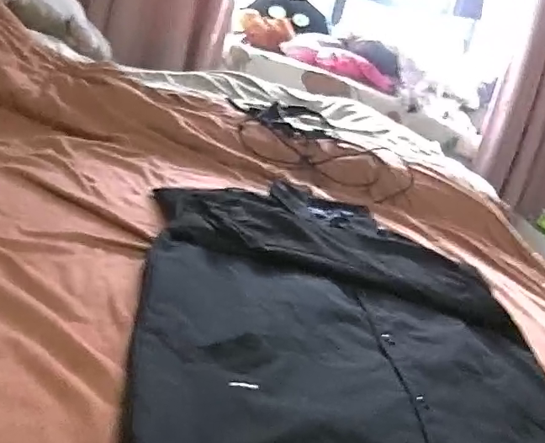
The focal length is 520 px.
The range from the camera to point <525, 379> is 55.7 cm.
Straight-line distance, point <161, 45> to point <300, 318>: 149.4 cm.
From point <127, 101> to point <525, 379> it is 82.1 cm.
